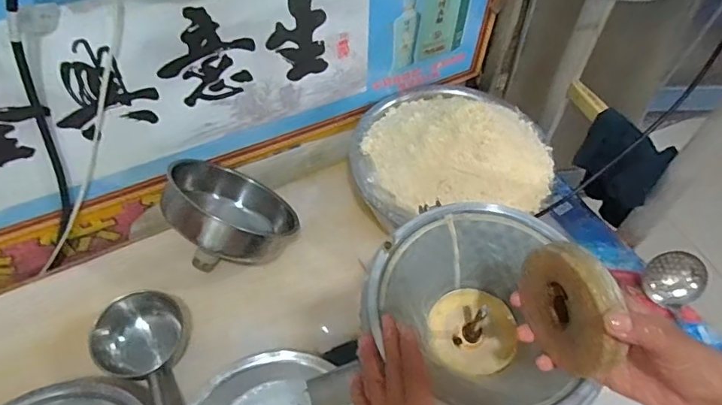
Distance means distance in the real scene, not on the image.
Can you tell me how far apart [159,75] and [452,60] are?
62.5cm

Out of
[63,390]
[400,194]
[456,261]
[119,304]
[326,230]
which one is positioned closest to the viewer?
[456,261]

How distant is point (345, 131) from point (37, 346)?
727 millimetres

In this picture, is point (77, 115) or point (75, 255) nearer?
point (77, 115)

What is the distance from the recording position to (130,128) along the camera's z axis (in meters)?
0.882

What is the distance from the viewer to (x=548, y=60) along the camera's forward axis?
1.202 meters

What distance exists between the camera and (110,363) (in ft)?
2.772

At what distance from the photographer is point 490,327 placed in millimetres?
564

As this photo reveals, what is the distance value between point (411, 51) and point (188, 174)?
0.520m

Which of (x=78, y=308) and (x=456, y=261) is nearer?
(x=456, y=261)

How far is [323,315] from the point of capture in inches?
37.75

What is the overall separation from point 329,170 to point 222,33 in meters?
0.390

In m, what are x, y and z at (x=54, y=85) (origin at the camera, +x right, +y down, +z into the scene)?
(-0.468, -0.179, 0.762)

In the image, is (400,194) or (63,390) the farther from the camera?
(400,194)

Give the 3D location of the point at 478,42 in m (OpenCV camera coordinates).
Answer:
(0.269, -0.366, 1.125)

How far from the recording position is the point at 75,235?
99.8cm

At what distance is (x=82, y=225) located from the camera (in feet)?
3.266

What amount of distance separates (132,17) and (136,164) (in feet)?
0.972

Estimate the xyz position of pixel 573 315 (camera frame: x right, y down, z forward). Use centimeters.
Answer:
(16.2, 8.6, 37.4)

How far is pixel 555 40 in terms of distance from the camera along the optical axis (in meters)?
1.154

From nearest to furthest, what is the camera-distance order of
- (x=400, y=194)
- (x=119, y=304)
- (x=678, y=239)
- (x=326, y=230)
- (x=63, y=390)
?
(x=63, y=390) → (x=119, y=304) → (x=400, y=194) → (x=326, y=230) → (x=678, y=239)

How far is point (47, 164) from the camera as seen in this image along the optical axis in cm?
85.0

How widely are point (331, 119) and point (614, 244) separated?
0.652 meters
